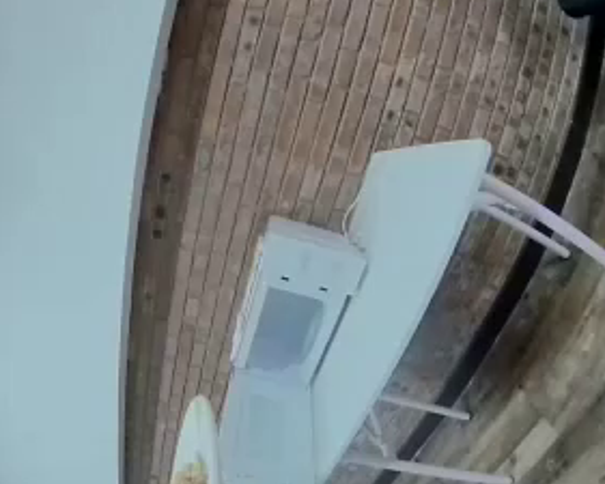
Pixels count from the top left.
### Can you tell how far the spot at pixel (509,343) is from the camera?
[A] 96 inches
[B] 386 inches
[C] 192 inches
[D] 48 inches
[D]

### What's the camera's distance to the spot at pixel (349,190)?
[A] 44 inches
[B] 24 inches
[A]

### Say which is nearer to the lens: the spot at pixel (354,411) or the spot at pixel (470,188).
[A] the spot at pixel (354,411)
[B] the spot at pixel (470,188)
[B]

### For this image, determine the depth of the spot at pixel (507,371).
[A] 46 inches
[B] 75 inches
[A]

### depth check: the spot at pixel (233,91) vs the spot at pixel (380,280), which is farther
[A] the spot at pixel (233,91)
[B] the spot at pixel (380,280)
[A]

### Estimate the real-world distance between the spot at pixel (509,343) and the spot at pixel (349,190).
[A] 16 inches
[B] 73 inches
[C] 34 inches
[C]

